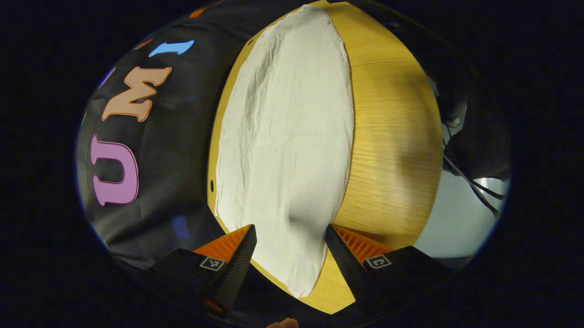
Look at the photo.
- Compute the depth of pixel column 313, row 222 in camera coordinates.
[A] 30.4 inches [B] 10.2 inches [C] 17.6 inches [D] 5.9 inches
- [D]
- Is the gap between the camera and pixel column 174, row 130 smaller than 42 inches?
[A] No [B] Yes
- [B]
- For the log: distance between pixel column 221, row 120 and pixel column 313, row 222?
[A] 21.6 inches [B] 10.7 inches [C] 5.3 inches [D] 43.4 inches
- [A]
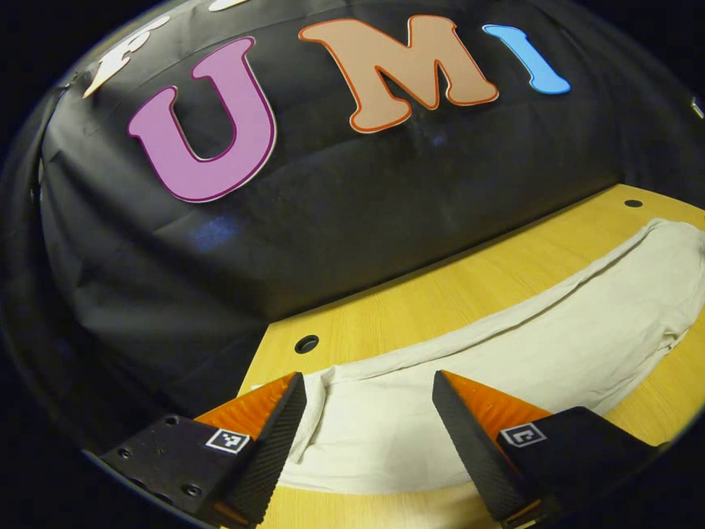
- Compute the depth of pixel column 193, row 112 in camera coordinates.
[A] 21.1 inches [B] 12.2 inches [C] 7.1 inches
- [B]
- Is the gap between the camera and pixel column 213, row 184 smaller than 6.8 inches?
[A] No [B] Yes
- [A]
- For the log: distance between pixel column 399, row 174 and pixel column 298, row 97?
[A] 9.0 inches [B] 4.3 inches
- [A]
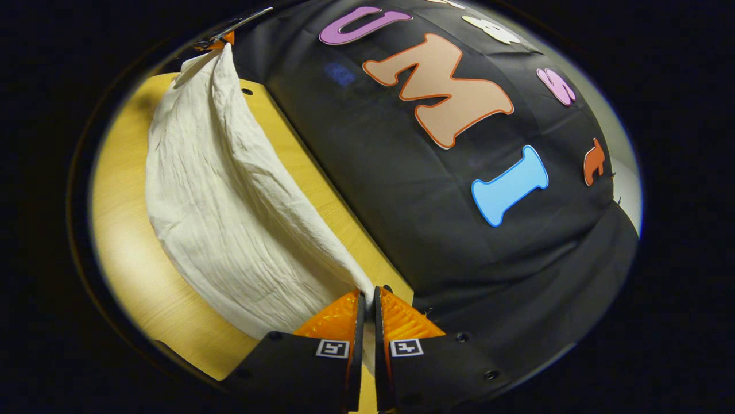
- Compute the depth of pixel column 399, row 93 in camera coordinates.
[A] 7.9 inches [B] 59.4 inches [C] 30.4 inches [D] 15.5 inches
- [D]
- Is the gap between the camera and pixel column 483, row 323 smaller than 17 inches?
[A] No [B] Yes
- [A]
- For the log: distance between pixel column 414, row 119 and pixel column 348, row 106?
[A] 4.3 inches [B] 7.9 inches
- [B]
